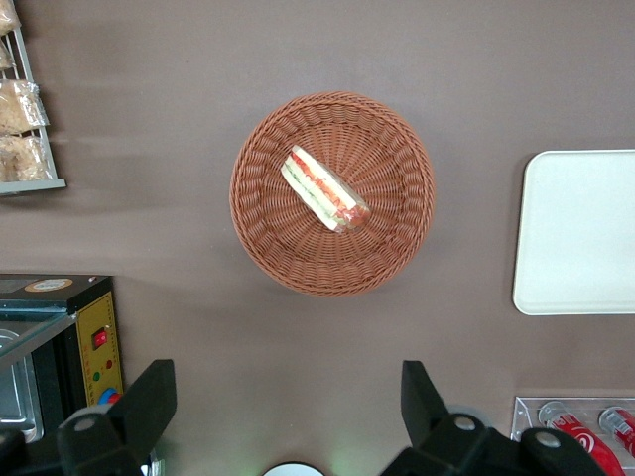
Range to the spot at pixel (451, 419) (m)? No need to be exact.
~0.11 meters
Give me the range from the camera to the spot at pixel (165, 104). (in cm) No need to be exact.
~58 centimeters
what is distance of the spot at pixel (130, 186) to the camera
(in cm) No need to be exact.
~61 centimeters
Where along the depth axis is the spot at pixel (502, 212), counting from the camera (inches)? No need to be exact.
~24 inches
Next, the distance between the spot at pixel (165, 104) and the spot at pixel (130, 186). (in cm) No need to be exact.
~14 centimeters
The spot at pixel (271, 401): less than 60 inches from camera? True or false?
true
